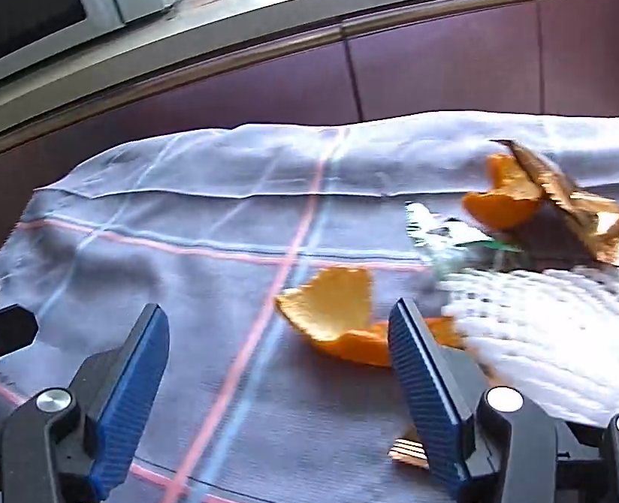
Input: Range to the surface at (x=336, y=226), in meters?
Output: 0.297 meters
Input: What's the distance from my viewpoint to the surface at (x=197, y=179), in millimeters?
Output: 365 millimeters
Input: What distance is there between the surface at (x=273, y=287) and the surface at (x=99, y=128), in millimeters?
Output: 486 millimeters
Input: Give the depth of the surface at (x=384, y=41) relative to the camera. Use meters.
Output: 0.611 meters
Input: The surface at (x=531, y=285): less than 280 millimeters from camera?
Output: yes
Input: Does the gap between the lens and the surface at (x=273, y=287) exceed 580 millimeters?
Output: no
